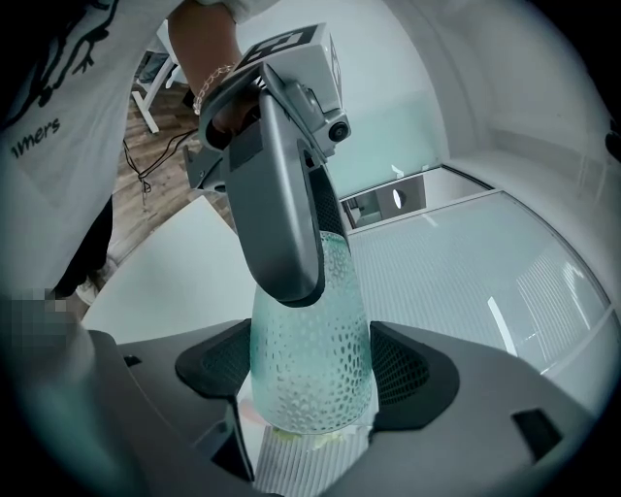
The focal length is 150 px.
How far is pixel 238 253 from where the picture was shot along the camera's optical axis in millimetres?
498

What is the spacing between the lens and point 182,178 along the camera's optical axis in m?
1.08

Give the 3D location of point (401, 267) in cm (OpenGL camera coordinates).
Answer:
(47.1, -9.6, -70.6)

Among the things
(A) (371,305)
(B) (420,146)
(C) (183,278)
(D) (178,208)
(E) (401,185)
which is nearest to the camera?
(C) (183,278)

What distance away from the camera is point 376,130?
134.4cm

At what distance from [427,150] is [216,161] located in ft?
7.28

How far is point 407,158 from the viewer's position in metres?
1.45

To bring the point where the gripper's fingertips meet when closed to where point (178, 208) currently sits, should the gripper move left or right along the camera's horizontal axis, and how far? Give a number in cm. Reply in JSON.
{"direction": "left", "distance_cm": 118.3}

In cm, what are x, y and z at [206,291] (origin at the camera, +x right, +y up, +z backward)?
(-30.6, -12.2, -36.0)

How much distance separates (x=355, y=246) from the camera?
1.02 meters

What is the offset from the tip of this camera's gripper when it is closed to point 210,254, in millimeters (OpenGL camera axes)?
(-315, 36, -300)

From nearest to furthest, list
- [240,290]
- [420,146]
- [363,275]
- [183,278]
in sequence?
[183,278], [240,290], [363,275], [420,146]

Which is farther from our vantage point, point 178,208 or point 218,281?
point 178,208

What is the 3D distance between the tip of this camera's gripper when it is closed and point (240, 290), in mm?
433

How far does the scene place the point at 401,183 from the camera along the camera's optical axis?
5.531 feet

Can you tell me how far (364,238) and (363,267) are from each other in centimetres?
28.2

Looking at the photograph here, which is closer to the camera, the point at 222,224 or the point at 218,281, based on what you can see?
the point at 218,281

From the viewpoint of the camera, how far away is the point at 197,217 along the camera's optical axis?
1.321 ft

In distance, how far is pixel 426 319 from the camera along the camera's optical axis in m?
0.47

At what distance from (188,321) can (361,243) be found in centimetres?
101.0

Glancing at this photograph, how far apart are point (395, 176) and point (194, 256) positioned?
2.11 meters

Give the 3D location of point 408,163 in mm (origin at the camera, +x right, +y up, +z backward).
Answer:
(1186, 1066, -1478)

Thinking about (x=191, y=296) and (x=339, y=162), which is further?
(x=339, y=162)

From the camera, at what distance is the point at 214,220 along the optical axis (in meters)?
0.46

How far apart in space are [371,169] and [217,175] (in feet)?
6.52

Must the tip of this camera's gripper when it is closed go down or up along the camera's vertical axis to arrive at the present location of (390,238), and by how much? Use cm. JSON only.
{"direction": "up", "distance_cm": 12.6}

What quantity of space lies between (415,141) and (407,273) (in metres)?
1.71
